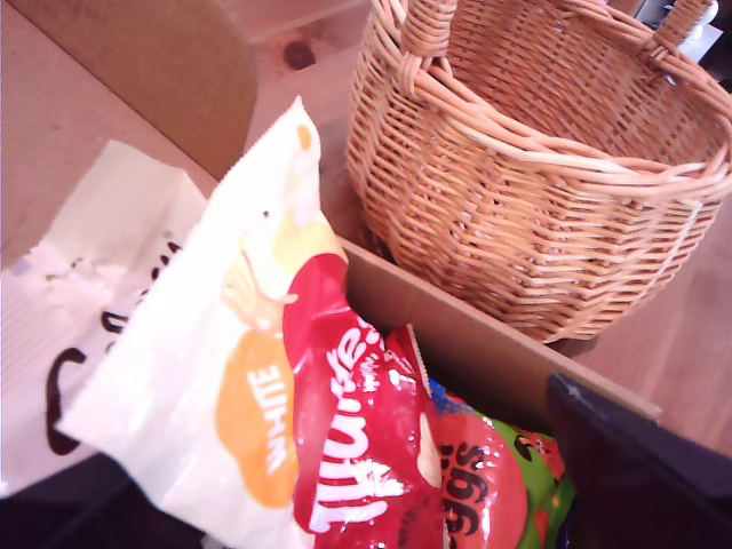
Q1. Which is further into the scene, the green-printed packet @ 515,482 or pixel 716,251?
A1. pixel 716,251

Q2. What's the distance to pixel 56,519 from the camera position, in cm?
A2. approximately 7.1 cm

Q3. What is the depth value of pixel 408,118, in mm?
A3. approximately 227 mm

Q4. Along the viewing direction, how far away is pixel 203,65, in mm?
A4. approximately 196 mm

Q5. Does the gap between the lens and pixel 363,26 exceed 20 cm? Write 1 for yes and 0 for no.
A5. 1

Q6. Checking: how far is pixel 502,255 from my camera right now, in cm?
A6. approximately 22.5 cm

